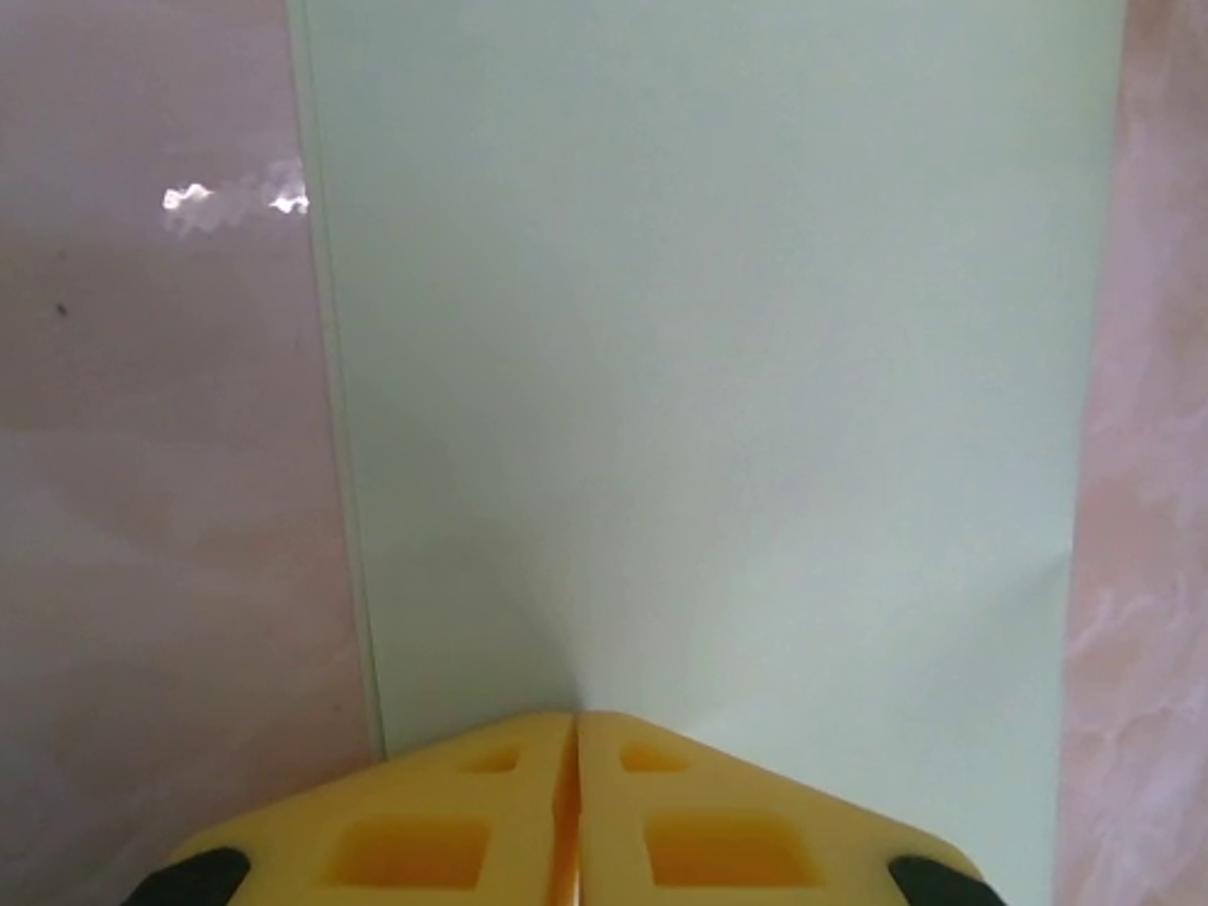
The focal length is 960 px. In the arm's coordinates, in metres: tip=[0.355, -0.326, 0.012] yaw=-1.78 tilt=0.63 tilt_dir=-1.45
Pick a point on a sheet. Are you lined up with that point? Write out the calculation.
Sheet: pixel (722, 253)
Spot straight below the gripper: (568, 753)
Gap right in the image ≈ 0.016 m
Gap up in the image ≈ 0.048 m
Image right, in the arm's axes = (cos(yaw), sin(yaw)) = (cos(-1.78), sin(-1.78)) = (-0.208, -0.978)
Image up, in the arm's axes = (-sin(yaw), cos(yaw)) = (0.978, -0.208)
Move = gap right × image right + gap up × image up = 0.016 × (-0.208, -0.978) + 0.048 × (0.978, -0.208) = (0.044, -0.026) m
Goal = tip + move = (0.355, -0.326) + (0.044, -0.026) = (0.399, -0.352) m
Length of the move = √(0.044² + (-0.026)²) = 0.051 m
Lined up (within 0.02 m)? 0.051 ≥ 0.02, so no
